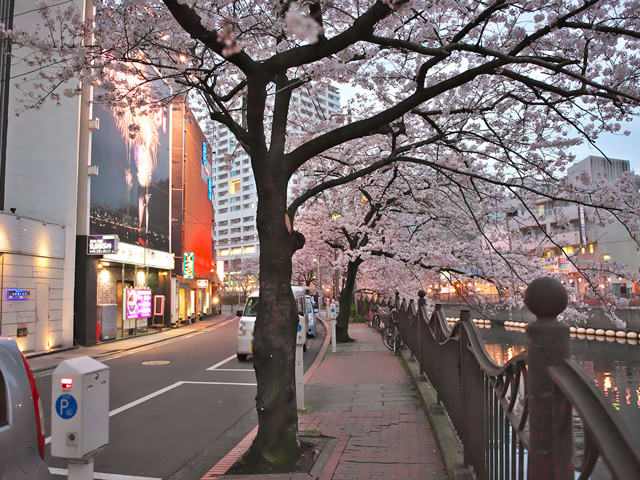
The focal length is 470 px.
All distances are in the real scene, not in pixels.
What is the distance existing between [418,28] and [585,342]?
30904mm

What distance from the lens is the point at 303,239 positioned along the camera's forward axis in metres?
5.95

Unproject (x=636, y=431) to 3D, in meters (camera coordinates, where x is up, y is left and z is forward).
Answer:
(-4.22, -6.98, 10.58)

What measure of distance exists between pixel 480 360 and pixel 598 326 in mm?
40314

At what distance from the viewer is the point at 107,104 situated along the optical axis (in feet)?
27.1

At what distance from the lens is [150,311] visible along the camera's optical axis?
26314 mm

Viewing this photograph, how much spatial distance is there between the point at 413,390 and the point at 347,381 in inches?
67.2

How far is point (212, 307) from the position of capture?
49.2 m

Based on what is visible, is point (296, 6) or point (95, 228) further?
point (95, 228)

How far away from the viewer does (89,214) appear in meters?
19.8

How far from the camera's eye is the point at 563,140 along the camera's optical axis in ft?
28.7

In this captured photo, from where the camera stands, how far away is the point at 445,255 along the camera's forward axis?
15.3m

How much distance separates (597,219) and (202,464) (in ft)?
23.4

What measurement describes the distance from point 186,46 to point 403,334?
9.74m

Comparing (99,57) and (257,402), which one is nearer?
(257,402)

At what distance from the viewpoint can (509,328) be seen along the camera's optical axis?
43.8 meters

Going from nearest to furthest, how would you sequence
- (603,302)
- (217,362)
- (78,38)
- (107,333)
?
(603,302) < (217,362) < (78,38) < (107,333)

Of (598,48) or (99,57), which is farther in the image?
(99,57)

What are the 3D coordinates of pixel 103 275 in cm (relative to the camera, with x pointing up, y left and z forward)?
(-167, 1011, 2202)

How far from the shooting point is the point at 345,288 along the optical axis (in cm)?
1792

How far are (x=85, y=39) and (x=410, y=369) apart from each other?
9.51 metres

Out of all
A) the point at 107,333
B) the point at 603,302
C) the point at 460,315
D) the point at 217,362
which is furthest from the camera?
the point at 107,333

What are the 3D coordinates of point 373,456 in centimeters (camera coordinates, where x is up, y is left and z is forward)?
(-244, -61, 534)
